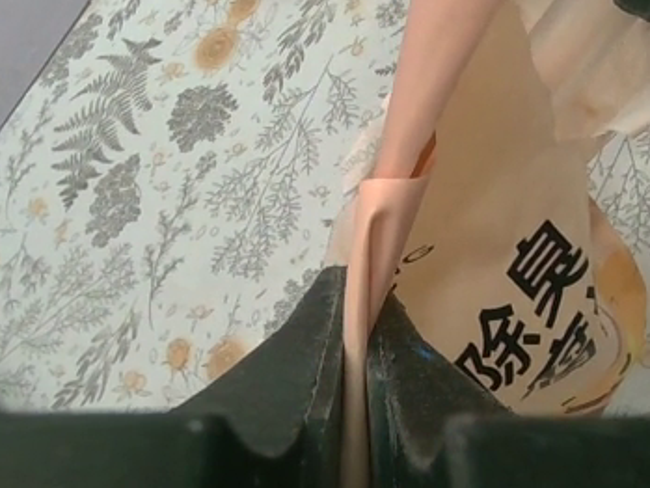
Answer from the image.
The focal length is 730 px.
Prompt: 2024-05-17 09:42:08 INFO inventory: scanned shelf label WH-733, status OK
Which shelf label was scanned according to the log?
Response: WH-733

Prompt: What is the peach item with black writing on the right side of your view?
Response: A thin, crinkled bag

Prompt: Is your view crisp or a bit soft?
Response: A bit soft

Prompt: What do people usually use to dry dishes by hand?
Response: A dish towel

Prompt: Can you tell if the point at (228, 228) is closer to the camera than the point at (453, 213)? Answer in JSON.
Response: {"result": false}

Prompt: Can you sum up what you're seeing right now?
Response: My dark gripper jaws are closed on a folded strip of thin peach material, next to a peach bag with black characters, above a surface with a botanical print.

Prompt: the point at (256, 373) further from lens than the bag at (524, 284)
Answer in JSON.
Response: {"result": false}

